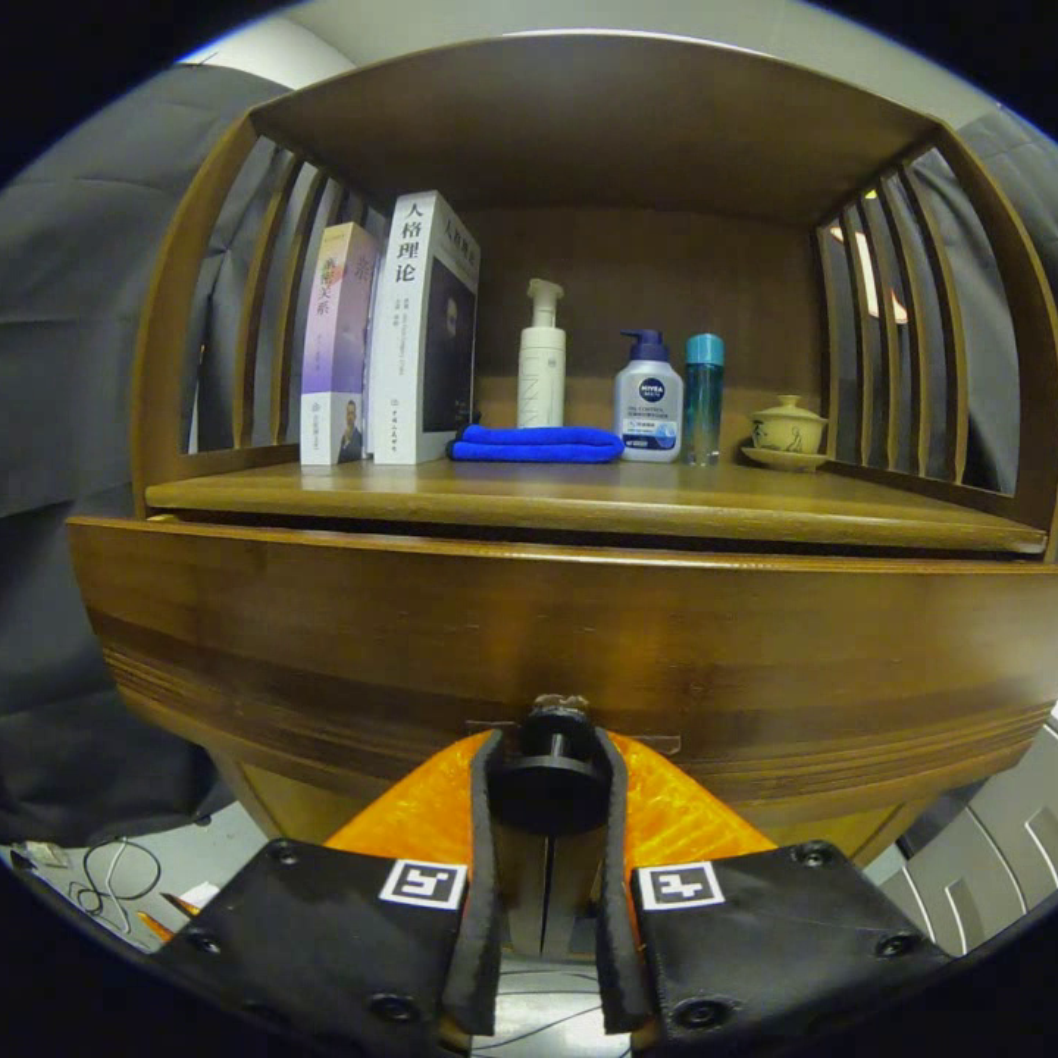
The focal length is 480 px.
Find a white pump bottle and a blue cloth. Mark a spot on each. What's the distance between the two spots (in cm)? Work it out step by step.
White pump bottle: pixel (545, 340), depth ≈ 40.3 cm
Blue cloth: pixel (545, 443), depth ≈ 37.3 cm
Difference in the image plane ≈ 12.3 cm
Depth difference = 40.3 - 37.3 = 3.0 cm
Distance = sqrt(difference in the image plane^2 + depth difference^2) = sqrt(12.3^2 + 3.0^2) = 12.7 cm
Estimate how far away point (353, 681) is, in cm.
16.9
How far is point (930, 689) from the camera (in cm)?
15.2
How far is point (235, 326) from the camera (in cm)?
61.4
